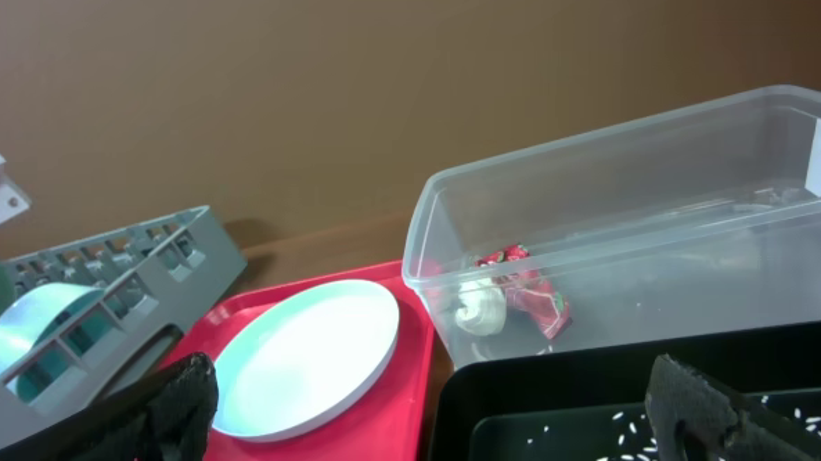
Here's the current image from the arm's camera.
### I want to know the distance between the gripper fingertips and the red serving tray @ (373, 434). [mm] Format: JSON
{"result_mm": 256}

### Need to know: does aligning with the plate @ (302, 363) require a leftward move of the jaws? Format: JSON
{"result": true}

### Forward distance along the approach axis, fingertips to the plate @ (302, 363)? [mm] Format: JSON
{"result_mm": 241}

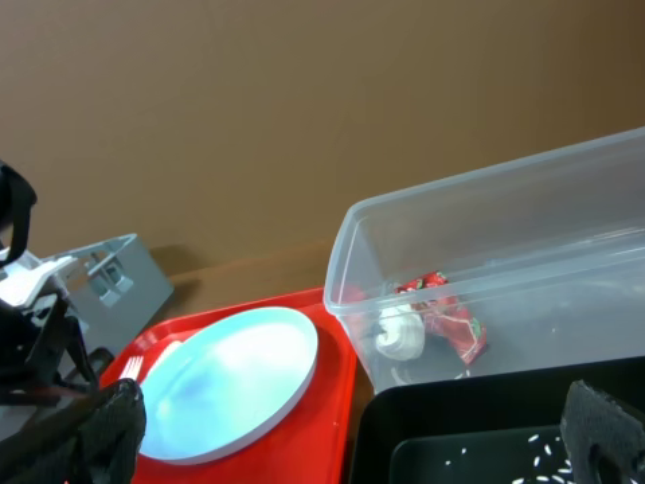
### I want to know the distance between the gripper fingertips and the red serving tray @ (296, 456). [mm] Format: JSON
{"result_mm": 255}

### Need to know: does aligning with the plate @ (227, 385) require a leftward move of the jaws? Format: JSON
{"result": true}

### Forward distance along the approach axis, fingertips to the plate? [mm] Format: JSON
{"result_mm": 244}

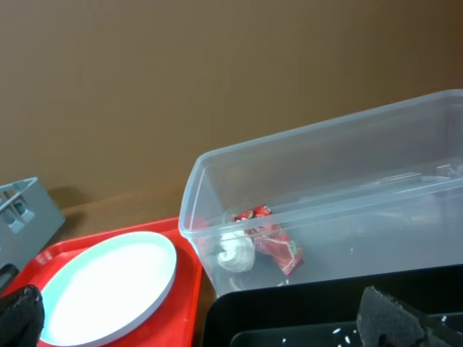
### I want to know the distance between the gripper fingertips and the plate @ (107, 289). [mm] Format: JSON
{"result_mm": 354}

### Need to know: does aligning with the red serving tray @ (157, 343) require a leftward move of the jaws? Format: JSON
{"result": true}

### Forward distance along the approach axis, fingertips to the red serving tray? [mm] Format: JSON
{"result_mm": 150}

